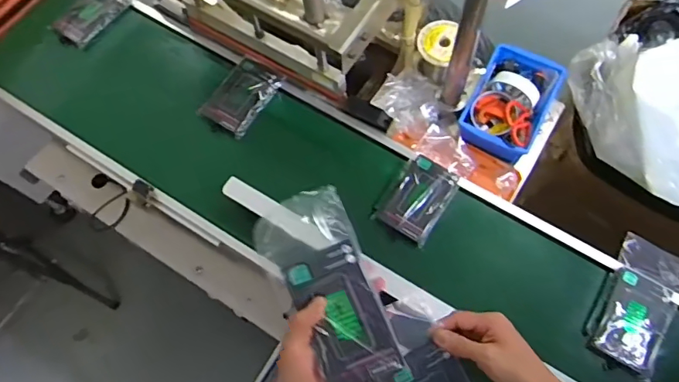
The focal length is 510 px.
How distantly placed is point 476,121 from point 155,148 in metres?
0.709

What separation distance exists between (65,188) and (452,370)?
2.466ft

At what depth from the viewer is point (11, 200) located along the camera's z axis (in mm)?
1509

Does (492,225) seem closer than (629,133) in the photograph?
Yes

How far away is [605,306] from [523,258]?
0.129 meters

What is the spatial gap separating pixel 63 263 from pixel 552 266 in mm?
1411

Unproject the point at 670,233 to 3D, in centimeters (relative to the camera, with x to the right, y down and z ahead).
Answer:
(66.4, 8.4, 99.4)

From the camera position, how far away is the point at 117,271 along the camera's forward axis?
1.580 meters

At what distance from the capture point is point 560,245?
766 mm

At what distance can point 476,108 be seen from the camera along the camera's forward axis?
0.902m

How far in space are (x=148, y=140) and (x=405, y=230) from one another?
2.198 ft

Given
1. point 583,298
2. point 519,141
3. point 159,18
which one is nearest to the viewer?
point 583,298

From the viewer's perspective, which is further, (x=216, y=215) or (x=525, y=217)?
(x=216, y=215)

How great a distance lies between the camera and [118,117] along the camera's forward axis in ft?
3.701

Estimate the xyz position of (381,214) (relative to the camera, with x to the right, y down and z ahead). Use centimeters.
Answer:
(6.6, 3.7, 78.8)

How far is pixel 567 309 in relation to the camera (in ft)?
2.381

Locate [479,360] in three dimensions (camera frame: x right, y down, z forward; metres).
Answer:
(0.140, 0.170, 0.506)

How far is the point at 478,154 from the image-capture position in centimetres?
89.5

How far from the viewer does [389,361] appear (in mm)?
487

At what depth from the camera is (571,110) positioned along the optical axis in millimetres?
1102

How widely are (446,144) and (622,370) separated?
0.420m

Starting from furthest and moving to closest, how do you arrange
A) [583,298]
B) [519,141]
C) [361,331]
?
[519,141]
[583,298]
[361,331]

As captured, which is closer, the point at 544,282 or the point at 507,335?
the point at 507,335
